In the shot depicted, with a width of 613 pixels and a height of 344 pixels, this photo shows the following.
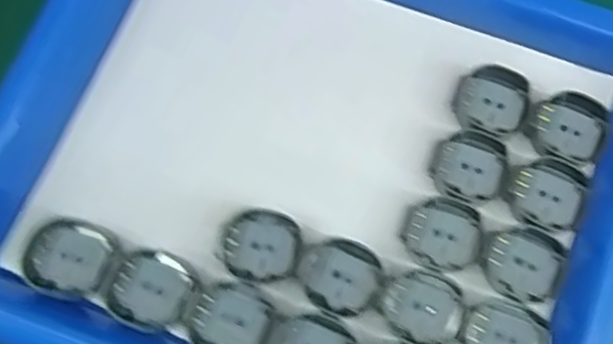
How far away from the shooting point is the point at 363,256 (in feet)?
0.745

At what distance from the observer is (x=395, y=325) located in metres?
0.221

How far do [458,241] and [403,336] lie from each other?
0.037m

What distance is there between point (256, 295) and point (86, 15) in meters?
0.117

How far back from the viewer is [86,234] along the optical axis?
9.38 inches

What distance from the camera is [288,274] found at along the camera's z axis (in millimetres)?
227

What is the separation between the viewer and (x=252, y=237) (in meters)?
0.232

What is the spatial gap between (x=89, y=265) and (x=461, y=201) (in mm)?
129

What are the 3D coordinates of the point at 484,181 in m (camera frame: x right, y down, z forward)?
(0.064, 0.004, 0.227)

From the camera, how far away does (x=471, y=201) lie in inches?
8.91

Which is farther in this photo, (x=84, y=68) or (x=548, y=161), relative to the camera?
(x=84, y=68)

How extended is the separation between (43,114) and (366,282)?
12.8 cm

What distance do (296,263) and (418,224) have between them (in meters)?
0.044

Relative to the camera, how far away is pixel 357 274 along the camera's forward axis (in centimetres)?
22.5

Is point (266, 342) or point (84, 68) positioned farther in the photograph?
point (84, 68)

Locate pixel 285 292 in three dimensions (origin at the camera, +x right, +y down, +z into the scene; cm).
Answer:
(-0.6, 4.1, 22.6)

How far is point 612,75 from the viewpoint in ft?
0.761

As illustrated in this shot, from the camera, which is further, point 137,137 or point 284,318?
point 137,137

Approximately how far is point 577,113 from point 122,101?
16.8cm

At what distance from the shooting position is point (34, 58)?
23.7 centimetres

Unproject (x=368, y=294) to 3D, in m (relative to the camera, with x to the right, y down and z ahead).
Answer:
(0.022, 0.042, 0.223)
